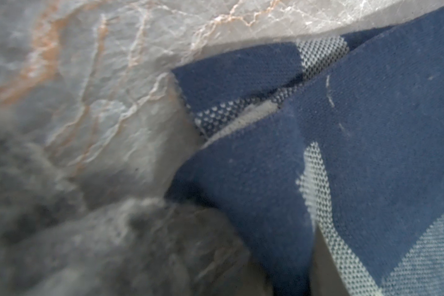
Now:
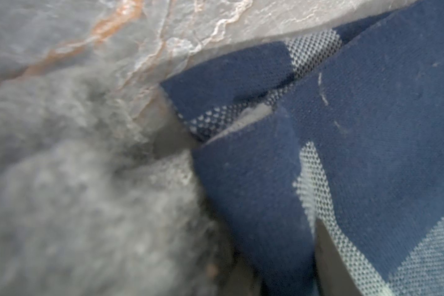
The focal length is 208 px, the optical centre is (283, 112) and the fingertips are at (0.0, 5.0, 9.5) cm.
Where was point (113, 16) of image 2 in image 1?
[15, 80]
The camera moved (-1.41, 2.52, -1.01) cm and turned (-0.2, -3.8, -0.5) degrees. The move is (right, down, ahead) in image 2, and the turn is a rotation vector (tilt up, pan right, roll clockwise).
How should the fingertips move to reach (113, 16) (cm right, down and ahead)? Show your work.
In image 1: (15, 80)
Lens distortion: small
Without the rotation = (15, 80) rotated by (0.2, 3.8, 0.5) degrees = (49, 80)
Disparity in x = 49 − 113 = -64 px
Pixels from centre = 49 − 283 = -234 px
Depth = (focal length × move right − pixels from centre × move ahead) ÷ disparity = (208 × (-1.41) − (-234) × (-1.01)) ÷ (-64) = (-293.28 − 236.34) ÷ (-64) = -529.62 ÷ (-64) = 8.3 cm
Right of the camera ≈ -6.8 cm
Down from the camera ≈ -3.6 cm
Offset = (right, down, depth) − fingertips = (-6.8, -3.6, 8.3) − (0.0, 5.0, 9.5) = (-6.8, -8.6, -1.2) cm
Between the fingers? no
